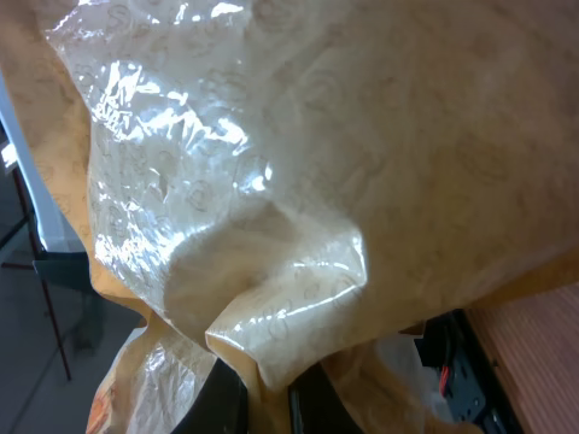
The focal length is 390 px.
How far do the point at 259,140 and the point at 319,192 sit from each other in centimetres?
1.6

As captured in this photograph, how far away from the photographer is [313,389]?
67 millimetres

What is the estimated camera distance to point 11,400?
9.802 ft

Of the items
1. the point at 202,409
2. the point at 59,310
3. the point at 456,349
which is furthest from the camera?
the point at 59,310

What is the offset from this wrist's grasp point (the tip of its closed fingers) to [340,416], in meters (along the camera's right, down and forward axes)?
(0.010, -0.004, -0.036)

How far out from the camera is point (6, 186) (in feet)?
9.30

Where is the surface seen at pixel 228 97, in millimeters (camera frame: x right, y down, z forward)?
(-13, -25, 80)

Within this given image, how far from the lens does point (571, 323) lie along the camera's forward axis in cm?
33.5

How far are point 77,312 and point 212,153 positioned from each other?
13.053 ft

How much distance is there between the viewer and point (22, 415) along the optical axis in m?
3.12

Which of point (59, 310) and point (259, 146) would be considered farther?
point (59, 310)

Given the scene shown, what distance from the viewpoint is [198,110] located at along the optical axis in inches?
3.25

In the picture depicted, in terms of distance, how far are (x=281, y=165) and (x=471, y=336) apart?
467 millimetres

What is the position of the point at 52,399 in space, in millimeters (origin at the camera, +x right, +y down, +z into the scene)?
(-2013, 1551, 3253)

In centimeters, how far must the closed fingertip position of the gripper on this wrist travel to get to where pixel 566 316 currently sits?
34.9

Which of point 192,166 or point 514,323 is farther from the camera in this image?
point 514,323

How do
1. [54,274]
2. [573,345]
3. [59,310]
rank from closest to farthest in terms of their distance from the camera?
[573,345], [54,274], [59,310]

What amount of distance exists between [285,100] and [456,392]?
0.47 metres

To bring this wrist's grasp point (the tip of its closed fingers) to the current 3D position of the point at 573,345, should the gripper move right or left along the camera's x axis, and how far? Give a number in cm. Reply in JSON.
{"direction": "right", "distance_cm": 24.0}

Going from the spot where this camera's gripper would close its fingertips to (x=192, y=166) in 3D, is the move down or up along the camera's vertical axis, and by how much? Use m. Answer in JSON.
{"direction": "up", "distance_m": 0.045}

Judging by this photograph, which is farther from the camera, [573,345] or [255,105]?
[573,345]

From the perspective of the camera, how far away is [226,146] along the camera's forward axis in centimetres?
8.1

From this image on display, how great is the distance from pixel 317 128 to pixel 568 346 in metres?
0.37

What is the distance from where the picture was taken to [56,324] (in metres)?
3.38

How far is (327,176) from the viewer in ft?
0.25

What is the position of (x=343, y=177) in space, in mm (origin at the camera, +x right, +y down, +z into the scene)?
(10, -8, 76)

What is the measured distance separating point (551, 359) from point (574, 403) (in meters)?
0.04
